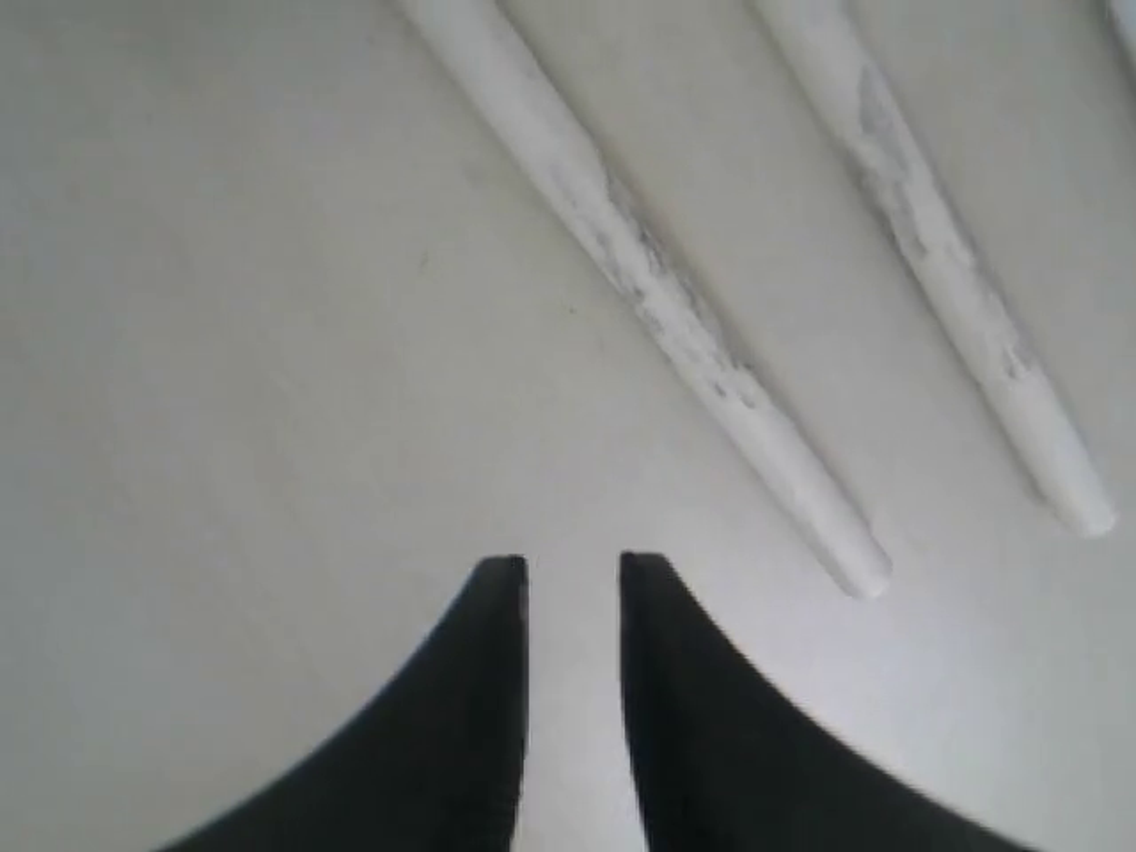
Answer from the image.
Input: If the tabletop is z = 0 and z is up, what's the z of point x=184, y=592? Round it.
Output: 0cm
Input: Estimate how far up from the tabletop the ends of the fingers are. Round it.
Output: 7cm
